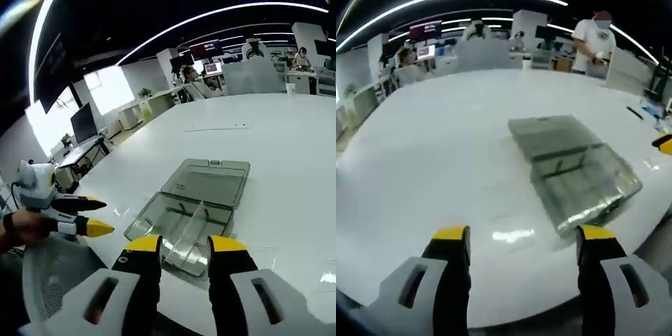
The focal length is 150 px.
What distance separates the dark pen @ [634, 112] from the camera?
48.9 cm

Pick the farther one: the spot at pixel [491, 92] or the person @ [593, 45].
The person @ [593, 45]

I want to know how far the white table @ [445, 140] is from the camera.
32.0 cm

